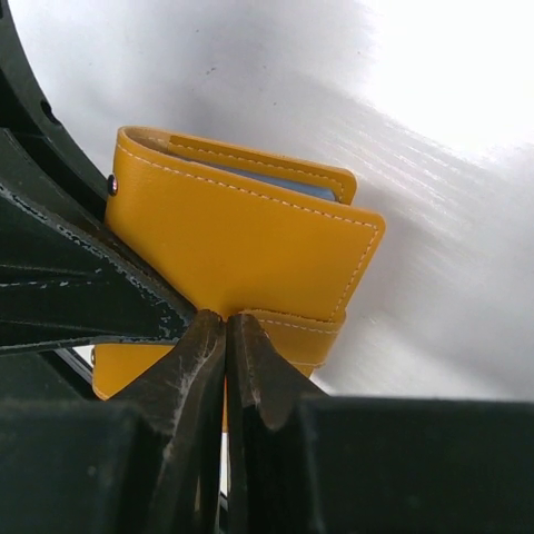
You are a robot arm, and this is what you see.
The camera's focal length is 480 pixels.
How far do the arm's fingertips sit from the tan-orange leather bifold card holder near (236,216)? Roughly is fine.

3 centimeters

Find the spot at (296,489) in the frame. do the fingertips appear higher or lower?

higher

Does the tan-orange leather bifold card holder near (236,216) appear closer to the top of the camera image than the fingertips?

yes

